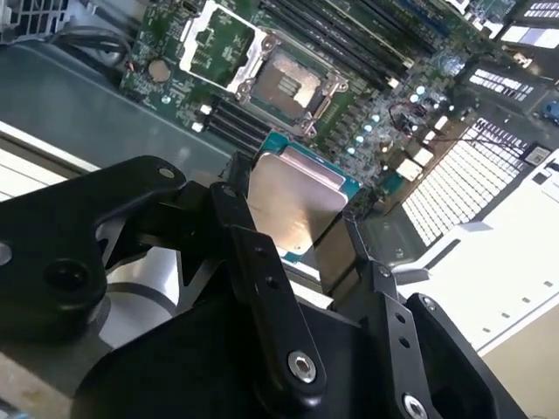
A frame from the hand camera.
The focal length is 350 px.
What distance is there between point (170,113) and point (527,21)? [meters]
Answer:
~0.335 m
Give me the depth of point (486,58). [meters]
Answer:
~0.313 m
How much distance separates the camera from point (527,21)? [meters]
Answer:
~0.291 m
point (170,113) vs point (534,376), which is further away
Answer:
point (534,376)
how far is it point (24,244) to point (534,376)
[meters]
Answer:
~0.931 m
